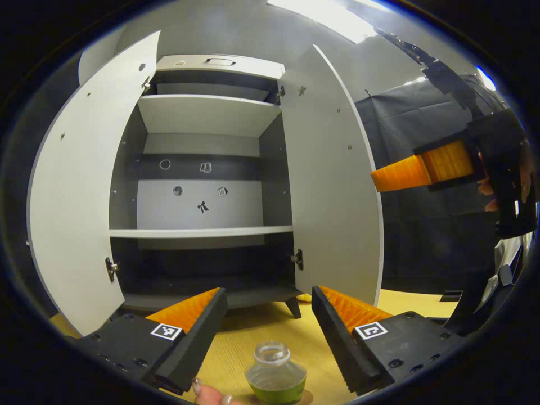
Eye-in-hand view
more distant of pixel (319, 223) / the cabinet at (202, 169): the cabinet at (202, 169)
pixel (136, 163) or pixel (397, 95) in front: pixel (136, 163)
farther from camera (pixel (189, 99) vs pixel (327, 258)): pixel (189, 99)
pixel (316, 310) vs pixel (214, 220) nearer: pixel (316, 310)
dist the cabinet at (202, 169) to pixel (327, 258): 22 in
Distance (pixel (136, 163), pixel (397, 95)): 61 in
